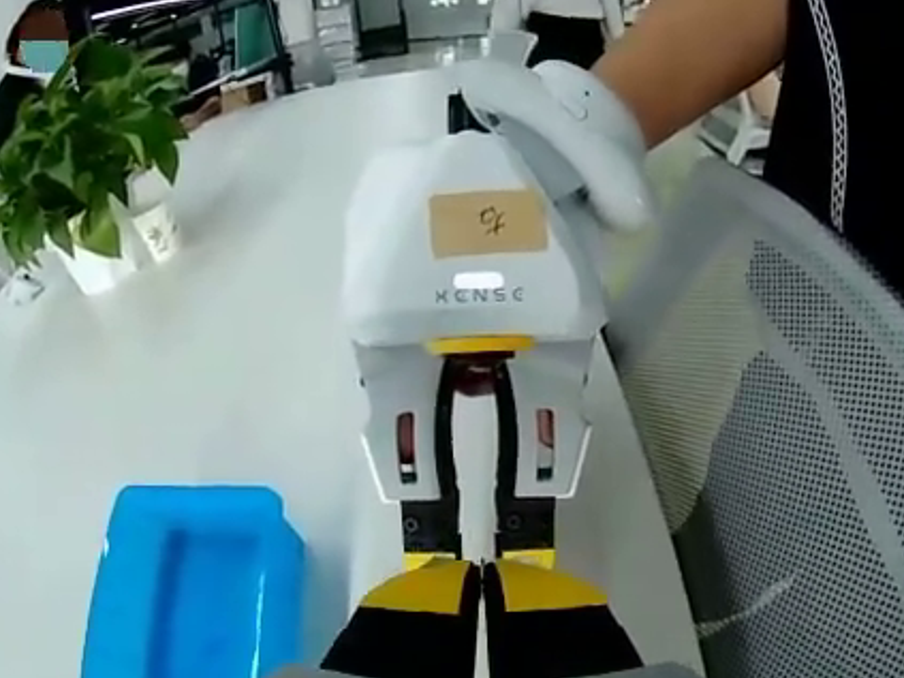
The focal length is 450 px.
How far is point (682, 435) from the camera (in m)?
0.288
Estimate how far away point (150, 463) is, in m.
0.279
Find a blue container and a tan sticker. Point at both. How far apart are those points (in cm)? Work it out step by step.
Blue container: pixel (197, 602), depth ~ 20.4 cm
Tan sticker: pixel (473, 221), depth ~ 9.5 cm
Gap across the image ~ 24.5 cm
Depth gap = 20.4 - 9.5 = 10.9 cm
Distance = sqrt(gap across the image**2 + depth gap**2) = sqrt(24.5**2 + 10.9**2) = 26.8 cm
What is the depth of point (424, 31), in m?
4.562
